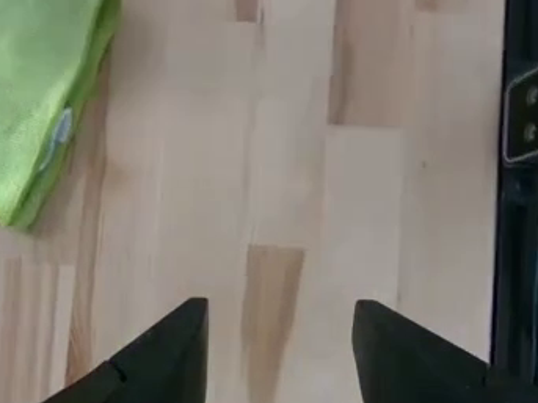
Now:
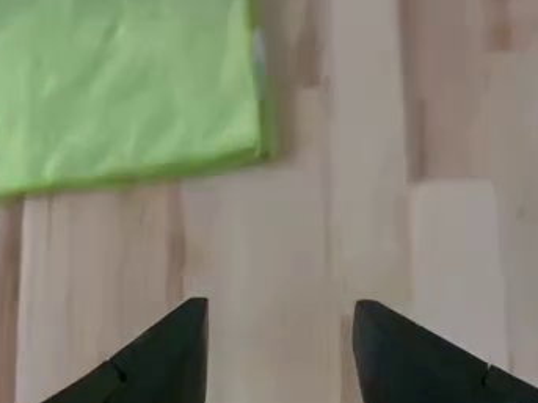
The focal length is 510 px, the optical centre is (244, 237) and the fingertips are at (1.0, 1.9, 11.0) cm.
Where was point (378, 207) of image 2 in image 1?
[297, 147]
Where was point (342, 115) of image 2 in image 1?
[274, 52]
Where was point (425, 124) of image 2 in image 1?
[350, 70]
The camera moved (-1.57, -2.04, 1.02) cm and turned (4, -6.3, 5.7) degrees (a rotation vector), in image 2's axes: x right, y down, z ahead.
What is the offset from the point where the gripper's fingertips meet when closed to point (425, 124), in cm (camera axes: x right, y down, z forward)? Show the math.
Same point in image 1: (350, 70)
Lens distortion: small
With the camera's turn undone = (350, 70) rotated by (-4, 6.3, -5.7) degrees = (391, 92)
Disparity in x = 391 - 425 = -34 px
Pixels from centre = 391 - 244 = 147 px
Depth = (focal length * move right - pixels from centre * move ahead) / disparity = (510 * (-1.57) - 147 * 1.02) / (-34) = (-800.7 - 149.94) / (-34) = -950.64 / (-34) = 28.0 cm
Right of the camera = (x - centre x) * depth / focal length = (425 - 244) * 28.0 / 510 = 9.9 cm
Down from the camera = (y - centre y) * depth / focal length = (124 - 237) * 28.0 / 510 = -6.2 cm
From the fingertips = (right, down, depth) - fingertips = (9.9, -6.2, 28.0) - (1.0, 1.9, 11.0) = (8.9, -8.1, 17.0) cm
Is that point where the fingertips would close? no
